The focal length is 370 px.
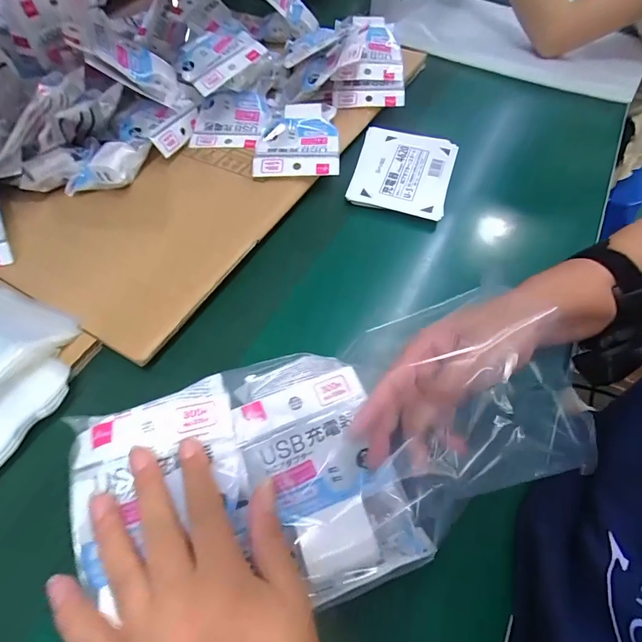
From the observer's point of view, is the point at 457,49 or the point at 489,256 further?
the point at 489,256

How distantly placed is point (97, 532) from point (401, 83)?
585 mm

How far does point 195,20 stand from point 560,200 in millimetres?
753

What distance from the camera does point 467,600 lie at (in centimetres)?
27.0

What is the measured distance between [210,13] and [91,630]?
0.714 metres

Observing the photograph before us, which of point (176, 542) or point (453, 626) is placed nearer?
point (176, 542)

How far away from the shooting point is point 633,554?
191mm

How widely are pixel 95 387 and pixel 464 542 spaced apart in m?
0.332

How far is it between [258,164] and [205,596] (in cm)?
39.8

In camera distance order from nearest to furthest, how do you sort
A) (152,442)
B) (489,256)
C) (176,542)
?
(176,542) → (152,442) → (489,256)

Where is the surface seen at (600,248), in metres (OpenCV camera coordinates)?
(0.222, -0.057, 0.292)

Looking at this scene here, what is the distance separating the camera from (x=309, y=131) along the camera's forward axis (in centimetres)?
45.0

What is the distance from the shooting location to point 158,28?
60.6 cm

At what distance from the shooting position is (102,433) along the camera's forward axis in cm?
23.0

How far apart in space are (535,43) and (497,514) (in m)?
0.773

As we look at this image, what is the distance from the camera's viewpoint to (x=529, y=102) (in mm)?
605

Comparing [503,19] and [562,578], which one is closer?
[562,578]

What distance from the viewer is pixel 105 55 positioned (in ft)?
1.333

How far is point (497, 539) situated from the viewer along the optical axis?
0.939 feet

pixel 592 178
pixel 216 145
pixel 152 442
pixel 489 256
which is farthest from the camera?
pixel 489 256

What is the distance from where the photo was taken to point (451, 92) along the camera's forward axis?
60.0 cm

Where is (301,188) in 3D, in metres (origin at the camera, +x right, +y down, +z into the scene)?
(-0.022, -0.153, 0.425)

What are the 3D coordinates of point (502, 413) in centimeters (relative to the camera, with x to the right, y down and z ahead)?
(14.9, 7.6, 30.2)
